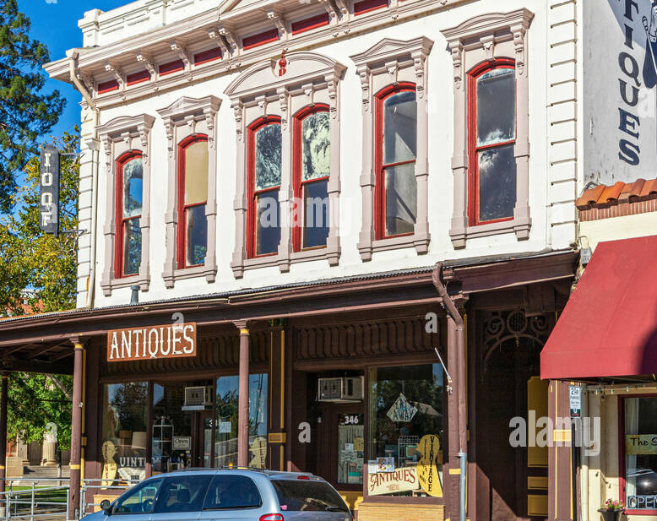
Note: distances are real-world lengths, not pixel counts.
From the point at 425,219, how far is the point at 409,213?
688 millimetres

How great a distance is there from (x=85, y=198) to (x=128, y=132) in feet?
6.41

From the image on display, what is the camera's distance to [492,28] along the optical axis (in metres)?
19.2

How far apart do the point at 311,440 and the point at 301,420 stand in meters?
0.45

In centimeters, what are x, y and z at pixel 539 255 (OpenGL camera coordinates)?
(313, 8, -1716)

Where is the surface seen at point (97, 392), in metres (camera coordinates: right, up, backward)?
(-5.12, -2.92, -25.41)

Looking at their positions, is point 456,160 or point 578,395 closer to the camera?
point 578,395

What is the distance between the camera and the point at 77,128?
154 ft

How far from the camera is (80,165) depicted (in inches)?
1024

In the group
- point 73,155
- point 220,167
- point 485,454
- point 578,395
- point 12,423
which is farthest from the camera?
point 12,423

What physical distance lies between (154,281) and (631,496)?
1105 centimetres

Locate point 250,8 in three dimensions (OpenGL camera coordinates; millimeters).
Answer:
(-1521, 4897, -22317)

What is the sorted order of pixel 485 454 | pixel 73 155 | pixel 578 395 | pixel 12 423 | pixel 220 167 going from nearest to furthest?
pixel 578 395, pixel 485 454, pixel 220 167, pixel 73 155, pixel 12 423

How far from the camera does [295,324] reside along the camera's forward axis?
2200 centimetres

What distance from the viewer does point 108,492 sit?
965 inches

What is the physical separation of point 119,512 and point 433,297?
5.51 meters

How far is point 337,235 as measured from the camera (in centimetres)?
2115

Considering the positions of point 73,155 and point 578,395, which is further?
point 73,155

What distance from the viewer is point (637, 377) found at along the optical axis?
1725cm

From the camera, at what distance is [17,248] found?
36.1 metres

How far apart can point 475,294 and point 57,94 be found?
107 feet

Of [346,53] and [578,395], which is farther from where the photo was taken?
[346,53]

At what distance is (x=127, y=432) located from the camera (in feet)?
81.6
